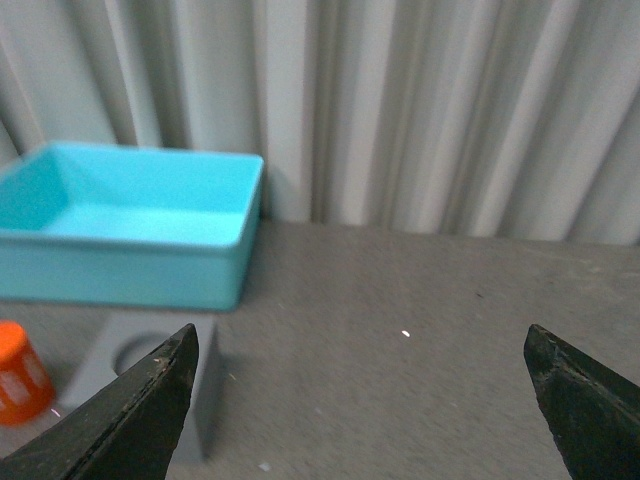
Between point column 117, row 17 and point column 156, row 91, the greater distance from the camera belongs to point column 156, row 91.
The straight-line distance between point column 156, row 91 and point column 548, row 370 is 613 millimeters.
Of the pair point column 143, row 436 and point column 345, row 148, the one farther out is point column 345, row 148.
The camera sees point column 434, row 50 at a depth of 530 millimeters.
